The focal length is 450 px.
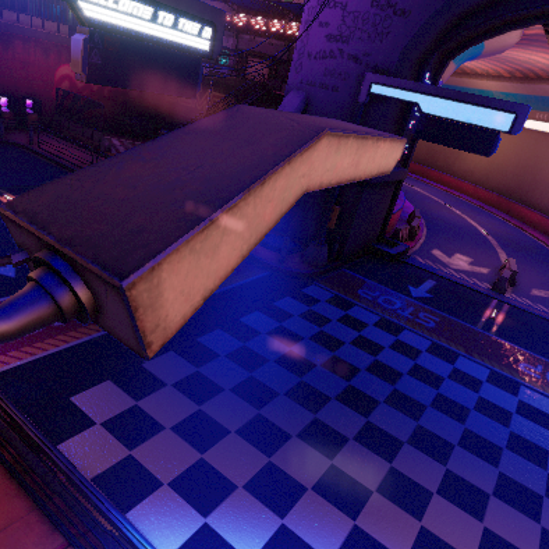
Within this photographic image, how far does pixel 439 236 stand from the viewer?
94.8 ft

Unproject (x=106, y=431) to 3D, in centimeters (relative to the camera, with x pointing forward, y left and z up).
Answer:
(810, 312, -290)

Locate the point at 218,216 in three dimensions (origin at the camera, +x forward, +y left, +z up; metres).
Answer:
(0.88, 0.11, 0.11)

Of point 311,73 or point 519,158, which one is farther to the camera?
point 519,158

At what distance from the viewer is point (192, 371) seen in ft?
33.9

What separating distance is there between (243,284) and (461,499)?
8.95 metres

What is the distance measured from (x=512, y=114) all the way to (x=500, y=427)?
9007mm

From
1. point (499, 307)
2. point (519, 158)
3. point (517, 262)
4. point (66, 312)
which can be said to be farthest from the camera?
point (519, 158)

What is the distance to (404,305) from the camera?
55.8 feet

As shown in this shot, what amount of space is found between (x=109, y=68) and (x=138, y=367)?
6.16 meters

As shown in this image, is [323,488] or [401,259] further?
[401,259]

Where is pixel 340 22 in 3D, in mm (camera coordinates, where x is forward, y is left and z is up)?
(17908, -2590, 9995)

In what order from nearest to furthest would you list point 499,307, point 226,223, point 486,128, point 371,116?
point 226,223
point 486,128
point 371,116
point 499,307

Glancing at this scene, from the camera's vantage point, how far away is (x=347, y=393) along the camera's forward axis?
434 inches

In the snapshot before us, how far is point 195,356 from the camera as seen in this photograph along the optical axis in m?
10.9

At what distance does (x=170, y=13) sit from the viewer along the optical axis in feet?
25.0

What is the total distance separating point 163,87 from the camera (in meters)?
8.05

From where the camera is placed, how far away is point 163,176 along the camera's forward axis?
0.99 meters

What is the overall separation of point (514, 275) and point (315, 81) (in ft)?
43.7

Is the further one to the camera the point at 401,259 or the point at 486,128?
the point at 401,259

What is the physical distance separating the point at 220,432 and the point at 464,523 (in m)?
4.77

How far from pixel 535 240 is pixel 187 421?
34.5 metres

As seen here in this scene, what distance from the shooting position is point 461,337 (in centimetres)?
1561
